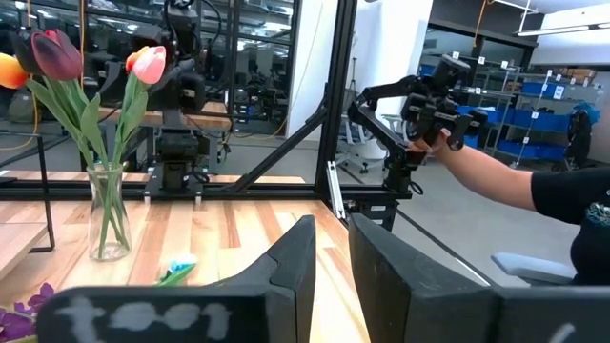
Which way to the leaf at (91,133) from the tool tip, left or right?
left
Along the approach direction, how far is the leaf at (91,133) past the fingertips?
roughly 11.1 in
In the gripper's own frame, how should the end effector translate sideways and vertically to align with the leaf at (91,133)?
11.1 in to the left, 1.1 in down
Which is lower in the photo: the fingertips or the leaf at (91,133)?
the fingertips
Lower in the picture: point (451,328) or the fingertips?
point (451,328)
